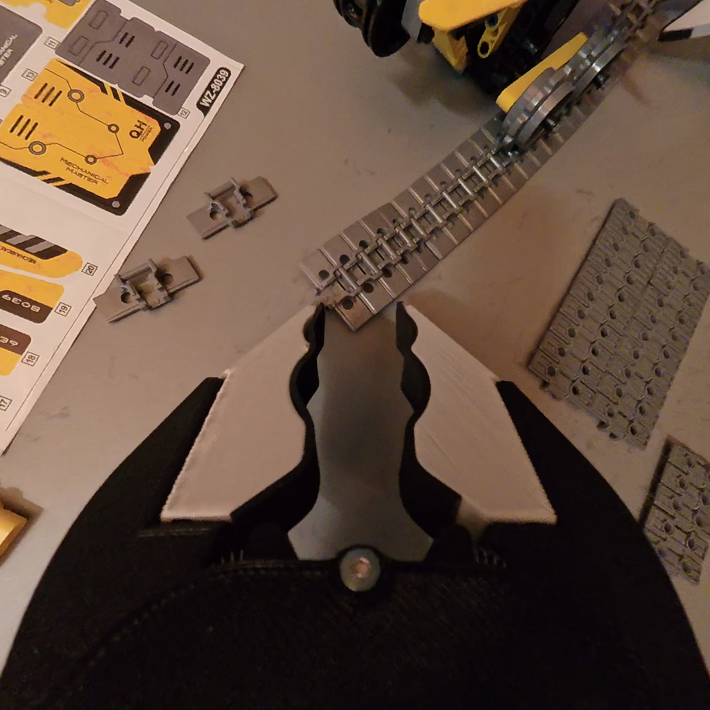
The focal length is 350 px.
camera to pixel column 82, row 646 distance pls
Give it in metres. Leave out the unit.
0.050

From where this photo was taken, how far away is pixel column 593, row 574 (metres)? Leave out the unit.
0.055

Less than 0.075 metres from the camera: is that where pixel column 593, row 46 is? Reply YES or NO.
NO

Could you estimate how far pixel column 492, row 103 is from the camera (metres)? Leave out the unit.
0.193

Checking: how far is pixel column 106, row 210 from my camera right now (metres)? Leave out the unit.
0.148

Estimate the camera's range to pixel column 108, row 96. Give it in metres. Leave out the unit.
0.153

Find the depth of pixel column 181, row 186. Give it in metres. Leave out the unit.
0.155

